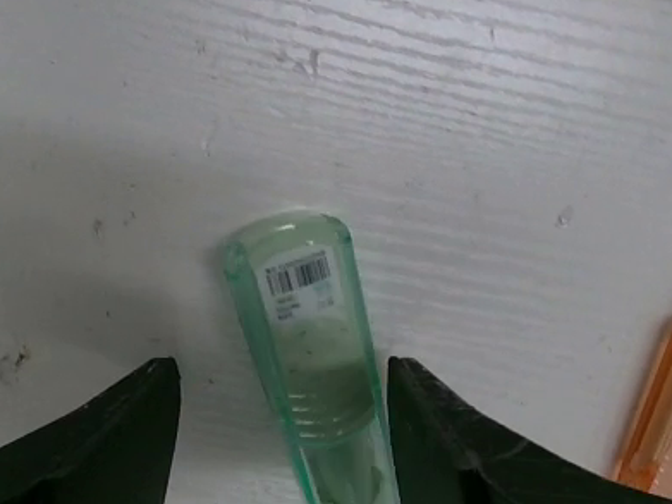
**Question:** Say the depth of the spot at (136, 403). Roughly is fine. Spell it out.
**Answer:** Eleven centimetres.

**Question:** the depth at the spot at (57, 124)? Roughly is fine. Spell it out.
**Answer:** Fourteen centimetres.

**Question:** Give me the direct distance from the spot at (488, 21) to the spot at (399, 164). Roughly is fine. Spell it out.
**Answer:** Four centimetres.

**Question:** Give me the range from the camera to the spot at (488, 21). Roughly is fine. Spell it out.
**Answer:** Fifteen centimetres.

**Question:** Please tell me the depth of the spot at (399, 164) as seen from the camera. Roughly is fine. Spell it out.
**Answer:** Fifteen centimetres.

